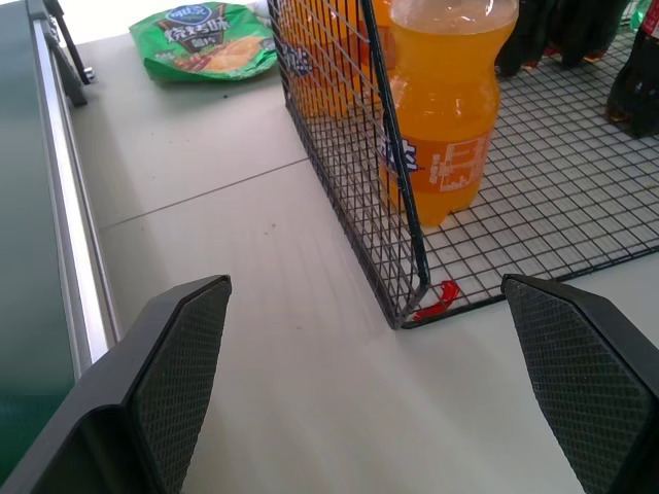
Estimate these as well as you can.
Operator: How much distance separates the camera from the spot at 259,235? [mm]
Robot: 265
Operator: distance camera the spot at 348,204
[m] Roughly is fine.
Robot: 0.27
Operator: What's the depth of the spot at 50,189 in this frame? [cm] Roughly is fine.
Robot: 21
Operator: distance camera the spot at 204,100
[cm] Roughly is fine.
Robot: 37
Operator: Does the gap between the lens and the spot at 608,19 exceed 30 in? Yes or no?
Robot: No.
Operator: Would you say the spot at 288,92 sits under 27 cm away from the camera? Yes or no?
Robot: No.
